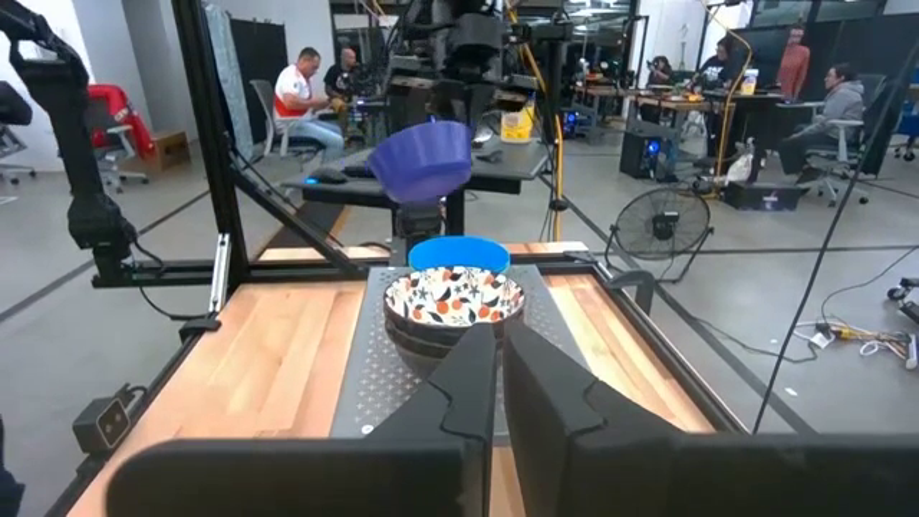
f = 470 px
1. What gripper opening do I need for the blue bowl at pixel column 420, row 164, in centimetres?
10.7
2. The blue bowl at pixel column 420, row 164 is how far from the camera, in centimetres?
48.1
